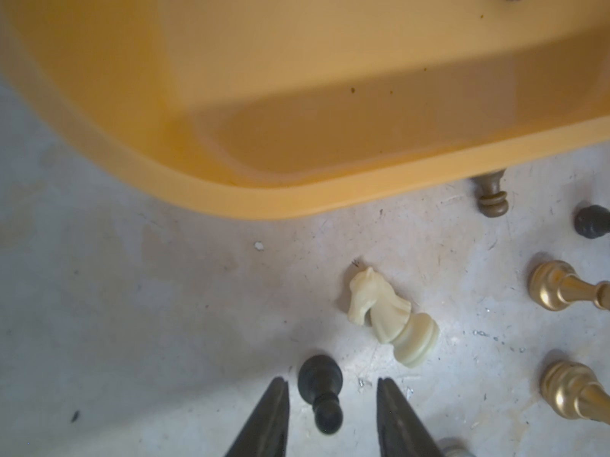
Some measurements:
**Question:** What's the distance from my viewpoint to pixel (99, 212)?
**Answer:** 4.2 inches

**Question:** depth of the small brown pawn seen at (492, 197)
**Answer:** 4.6 inches

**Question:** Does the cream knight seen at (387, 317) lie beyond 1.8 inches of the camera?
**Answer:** yes

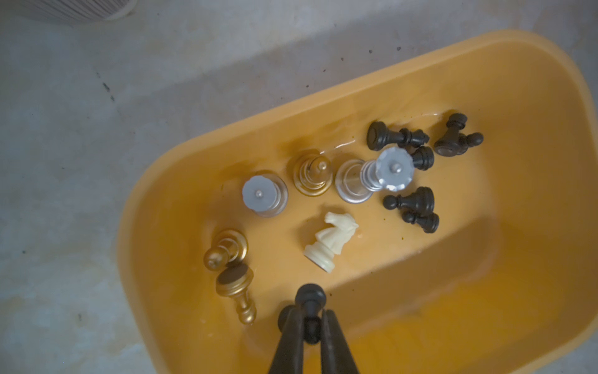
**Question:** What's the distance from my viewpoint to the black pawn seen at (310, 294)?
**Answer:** 3.9 inches

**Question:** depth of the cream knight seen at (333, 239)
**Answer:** 5.7 inches

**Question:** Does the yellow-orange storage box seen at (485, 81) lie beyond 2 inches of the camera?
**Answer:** yes

